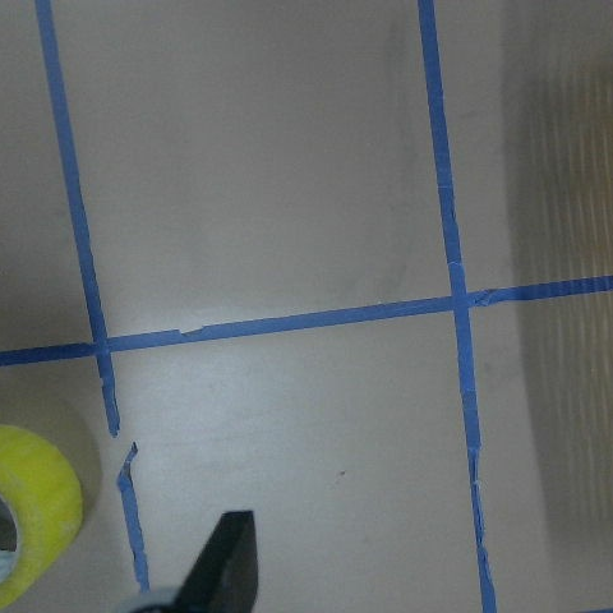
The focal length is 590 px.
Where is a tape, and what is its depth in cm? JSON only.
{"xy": [22, 510], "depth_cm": 36.1}
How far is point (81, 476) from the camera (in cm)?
41.0
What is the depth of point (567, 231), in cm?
38.4
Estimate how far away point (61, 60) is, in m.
0.375
